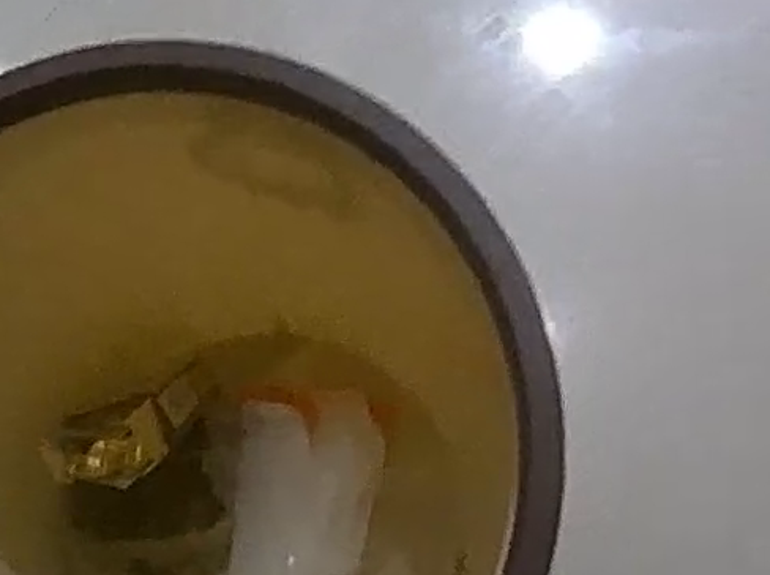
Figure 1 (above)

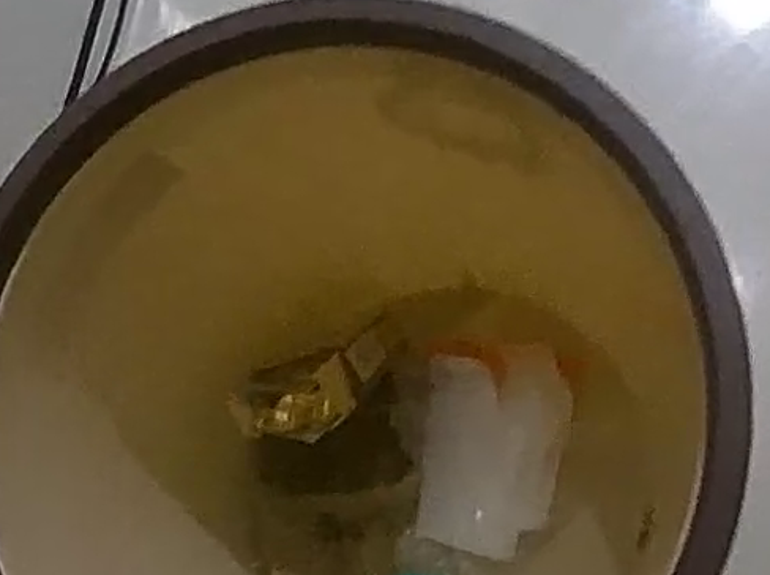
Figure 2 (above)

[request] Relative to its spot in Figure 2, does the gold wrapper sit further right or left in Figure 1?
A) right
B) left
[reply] B
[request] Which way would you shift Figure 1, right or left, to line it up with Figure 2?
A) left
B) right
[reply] B
